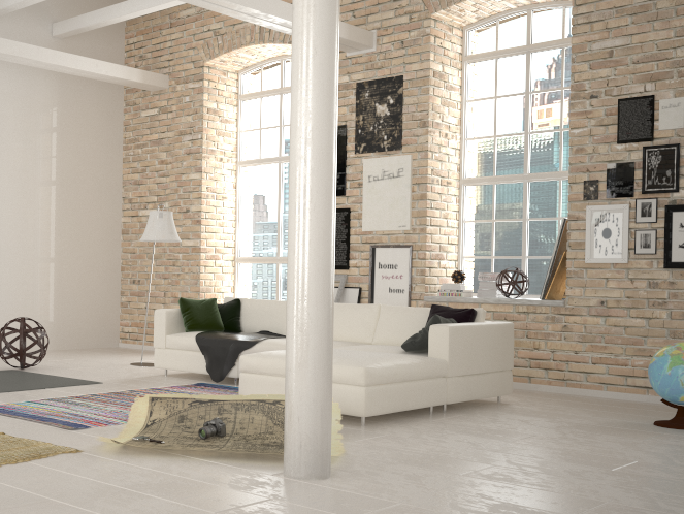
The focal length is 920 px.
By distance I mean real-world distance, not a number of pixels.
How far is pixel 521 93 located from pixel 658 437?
448 centimetres

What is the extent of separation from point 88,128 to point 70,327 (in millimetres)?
2696

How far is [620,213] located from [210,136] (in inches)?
207

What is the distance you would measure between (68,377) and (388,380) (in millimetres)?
3613

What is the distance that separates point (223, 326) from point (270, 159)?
10.9 ft

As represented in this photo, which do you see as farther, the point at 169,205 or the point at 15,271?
the point at 169,205

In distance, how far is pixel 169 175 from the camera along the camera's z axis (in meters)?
12.0

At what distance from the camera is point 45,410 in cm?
644

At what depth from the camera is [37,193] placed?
11.4 metres

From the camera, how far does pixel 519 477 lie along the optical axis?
16.3 ft

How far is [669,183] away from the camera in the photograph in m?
8.43

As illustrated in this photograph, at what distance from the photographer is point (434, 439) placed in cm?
602

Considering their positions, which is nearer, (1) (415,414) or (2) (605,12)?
(1) (415,414)

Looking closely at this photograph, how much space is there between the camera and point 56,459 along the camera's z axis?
4.75 metres

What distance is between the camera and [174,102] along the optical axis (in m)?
12.0

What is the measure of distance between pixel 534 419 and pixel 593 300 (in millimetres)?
2013

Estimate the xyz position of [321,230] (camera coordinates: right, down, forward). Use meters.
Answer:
(-0.11, -0.13, 4.64)

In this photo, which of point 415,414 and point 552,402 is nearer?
point 415,414

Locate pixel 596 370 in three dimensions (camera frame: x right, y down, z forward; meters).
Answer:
(2.22, 1.01, 8.73)

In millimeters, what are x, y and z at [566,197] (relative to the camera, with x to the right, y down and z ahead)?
(2169, -578, 9681)

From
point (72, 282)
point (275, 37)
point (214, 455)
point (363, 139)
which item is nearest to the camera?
point (214, 455)

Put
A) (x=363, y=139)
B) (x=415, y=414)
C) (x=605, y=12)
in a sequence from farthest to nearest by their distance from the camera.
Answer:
(x=363, y=139)
(x=605, y=12)
(x=415, y=414)

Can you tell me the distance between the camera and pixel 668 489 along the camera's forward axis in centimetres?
487
